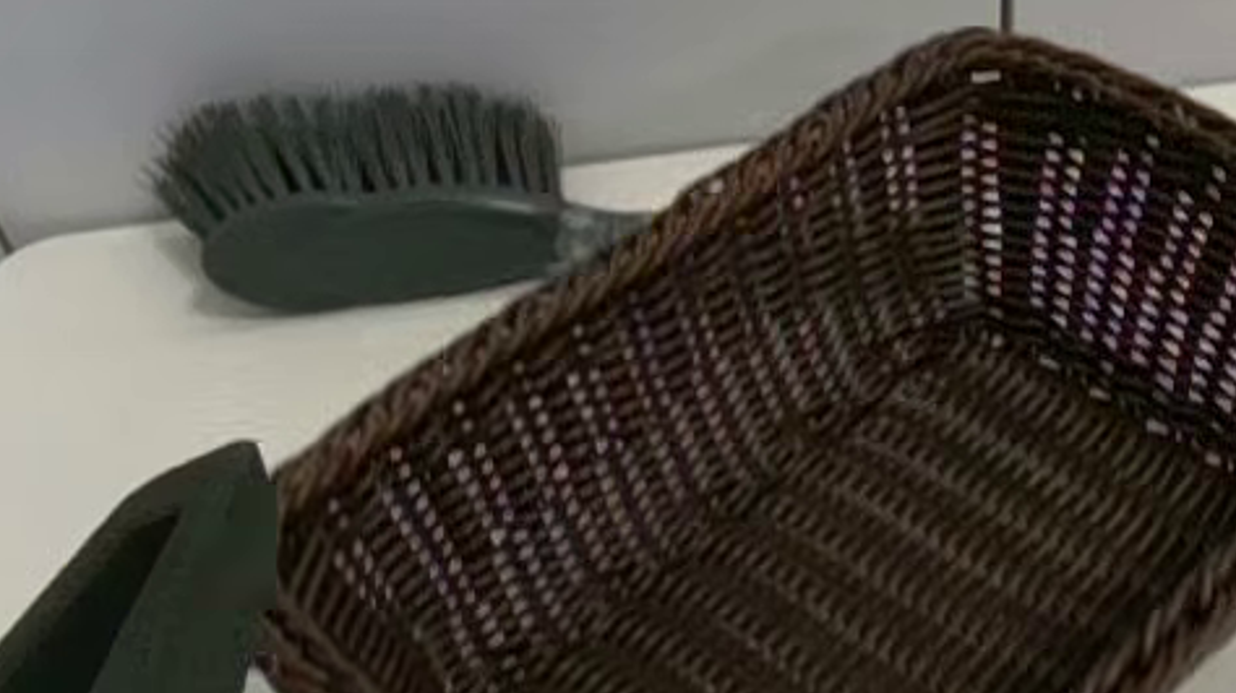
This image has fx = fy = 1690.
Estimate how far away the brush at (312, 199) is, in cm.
63.9
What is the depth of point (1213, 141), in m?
0.467
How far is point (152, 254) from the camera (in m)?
0.666
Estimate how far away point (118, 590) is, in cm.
10.3
